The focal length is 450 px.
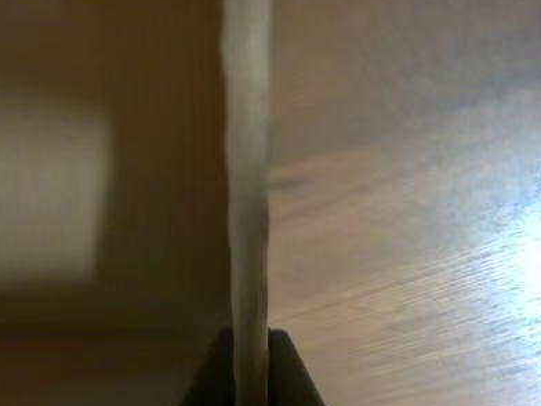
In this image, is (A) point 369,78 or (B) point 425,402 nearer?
(A) point 369,78

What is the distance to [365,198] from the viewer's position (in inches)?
9.57

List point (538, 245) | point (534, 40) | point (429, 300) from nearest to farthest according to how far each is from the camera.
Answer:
1. point (534, 40)
2. point (538, 245)
3. point (429, 300)

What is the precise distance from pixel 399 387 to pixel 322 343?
5.5 centimetres

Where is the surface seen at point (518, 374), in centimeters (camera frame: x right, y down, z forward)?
(14.4, 10.0, 26.7)

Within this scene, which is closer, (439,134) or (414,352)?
(439,134)

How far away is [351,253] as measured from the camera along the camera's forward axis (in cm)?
25.6

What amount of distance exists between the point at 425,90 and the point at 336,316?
0.138 metres

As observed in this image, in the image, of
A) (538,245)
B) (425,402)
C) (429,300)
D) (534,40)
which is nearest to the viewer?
(534,40)

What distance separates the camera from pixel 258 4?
0.691 ft

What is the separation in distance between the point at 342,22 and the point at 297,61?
1.11 inches

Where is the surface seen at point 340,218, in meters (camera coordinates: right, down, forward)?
(0.038, 0.009, 0.249)

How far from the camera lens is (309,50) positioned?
220 mm

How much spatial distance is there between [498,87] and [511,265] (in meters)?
0.096

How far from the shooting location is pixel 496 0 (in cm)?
20.2

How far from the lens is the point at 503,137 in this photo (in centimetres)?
22.2

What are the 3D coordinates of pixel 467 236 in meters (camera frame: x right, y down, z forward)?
(0.105, 0.018, 0.243)

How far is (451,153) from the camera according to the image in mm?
228

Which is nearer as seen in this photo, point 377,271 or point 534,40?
point 534,40

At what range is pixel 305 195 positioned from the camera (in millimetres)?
247

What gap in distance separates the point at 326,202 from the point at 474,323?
4.34 inches

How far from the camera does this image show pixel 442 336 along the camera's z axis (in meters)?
0.266

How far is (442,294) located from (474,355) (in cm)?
4.4
